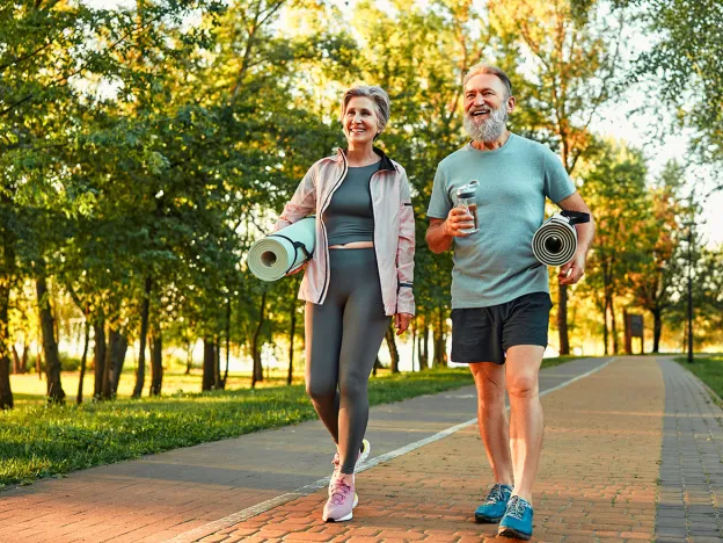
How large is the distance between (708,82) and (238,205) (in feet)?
34.0

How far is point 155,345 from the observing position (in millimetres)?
34733

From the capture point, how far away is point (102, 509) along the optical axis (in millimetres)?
5387

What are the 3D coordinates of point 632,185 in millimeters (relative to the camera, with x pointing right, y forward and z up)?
(15032, 54348, 4796)

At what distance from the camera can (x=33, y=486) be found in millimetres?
6081

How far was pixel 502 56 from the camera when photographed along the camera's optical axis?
34.1 m

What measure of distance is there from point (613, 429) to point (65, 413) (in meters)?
6.24

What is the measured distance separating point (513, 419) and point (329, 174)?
1676mm

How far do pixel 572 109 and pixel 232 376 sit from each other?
2976cm

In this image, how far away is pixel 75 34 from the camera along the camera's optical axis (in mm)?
14115

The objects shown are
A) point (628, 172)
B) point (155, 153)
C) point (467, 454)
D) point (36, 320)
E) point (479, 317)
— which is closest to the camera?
point (479, 317)

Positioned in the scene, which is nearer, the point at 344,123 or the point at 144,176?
the point at 344,123

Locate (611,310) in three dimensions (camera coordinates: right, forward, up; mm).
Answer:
(15685, 61444, -2438)

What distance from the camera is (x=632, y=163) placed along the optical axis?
55.8 metres

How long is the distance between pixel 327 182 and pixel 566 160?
37530mm

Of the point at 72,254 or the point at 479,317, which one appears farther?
the point at 72,254

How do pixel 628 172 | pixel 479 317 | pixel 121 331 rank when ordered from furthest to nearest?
pixel 628 172 > pixel 121 331 > pixel 479 317

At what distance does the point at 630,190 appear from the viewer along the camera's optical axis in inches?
2132

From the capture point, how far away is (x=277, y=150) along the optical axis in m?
24.5

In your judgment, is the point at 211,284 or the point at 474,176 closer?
the point at 474,176

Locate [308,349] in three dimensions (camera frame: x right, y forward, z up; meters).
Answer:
(-0.29, 5.30, -0.42)

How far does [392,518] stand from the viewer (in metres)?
5.27

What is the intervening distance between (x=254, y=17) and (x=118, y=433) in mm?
20846
